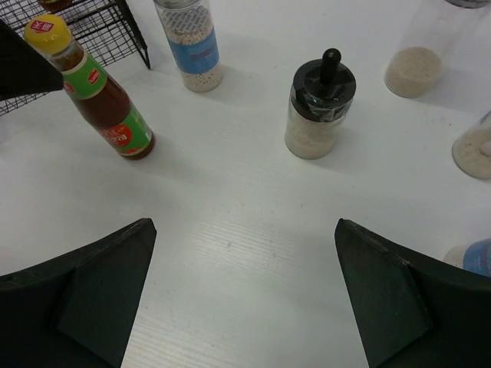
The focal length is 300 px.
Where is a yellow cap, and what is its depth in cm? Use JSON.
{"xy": [47, 32], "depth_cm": 23.0}
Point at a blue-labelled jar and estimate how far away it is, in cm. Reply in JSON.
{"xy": [186, 19], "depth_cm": 32.1}
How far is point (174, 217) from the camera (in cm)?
36.6
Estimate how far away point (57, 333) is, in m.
0.075
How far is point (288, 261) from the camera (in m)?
0.338
